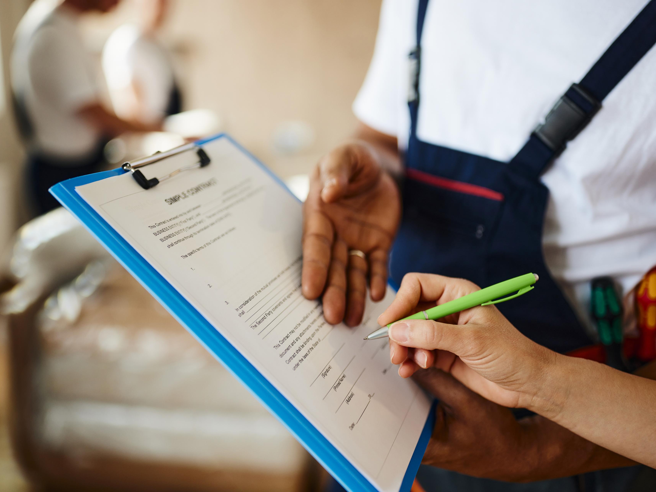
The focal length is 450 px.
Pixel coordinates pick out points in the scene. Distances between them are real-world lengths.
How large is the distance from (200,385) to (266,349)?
3.48 feet

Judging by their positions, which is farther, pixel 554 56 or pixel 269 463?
pixel 269 463

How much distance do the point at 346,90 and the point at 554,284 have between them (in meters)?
2.76

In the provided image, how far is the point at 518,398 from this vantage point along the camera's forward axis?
46 centimetres

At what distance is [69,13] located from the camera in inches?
72.1

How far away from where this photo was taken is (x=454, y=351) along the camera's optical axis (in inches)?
16.5

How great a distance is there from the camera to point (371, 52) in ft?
9.93

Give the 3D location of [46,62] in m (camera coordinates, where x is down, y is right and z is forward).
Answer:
(-0.72, -1.11, 1.77)

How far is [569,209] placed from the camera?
62 centimetres

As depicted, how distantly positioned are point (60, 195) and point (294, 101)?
2.97 m

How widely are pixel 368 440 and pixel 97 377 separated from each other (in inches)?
48.7

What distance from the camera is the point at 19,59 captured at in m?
1.75

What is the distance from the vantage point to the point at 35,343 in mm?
1376

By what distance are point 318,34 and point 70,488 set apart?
2.82 meters

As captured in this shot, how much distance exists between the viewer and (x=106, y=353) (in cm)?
140

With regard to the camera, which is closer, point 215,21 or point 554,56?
point 554,56

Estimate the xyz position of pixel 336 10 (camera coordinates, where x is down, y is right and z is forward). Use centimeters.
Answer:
(-156, 6, 297)

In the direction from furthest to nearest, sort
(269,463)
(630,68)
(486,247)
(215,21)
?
(215,21)
(269,463)
(486,247)
(630,68)

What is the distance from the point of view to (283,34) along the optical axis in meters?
3.05

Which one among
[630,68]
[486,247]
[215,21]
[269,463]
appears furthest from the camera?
[215,21]

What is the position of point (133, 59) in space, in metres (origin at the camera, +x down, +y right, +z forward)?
(-1.02, -1.06, 2.45)

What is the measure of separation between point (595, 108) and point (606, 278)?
0.24 meters
